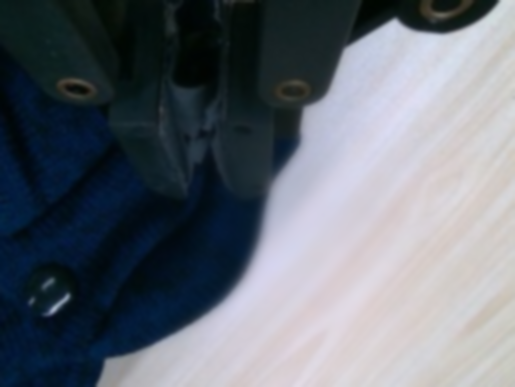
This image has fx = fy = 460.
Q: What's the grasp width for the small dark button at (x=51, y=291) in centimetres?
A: The small dark button at (x=51, y=291) is approximately 1.0 cm in width.
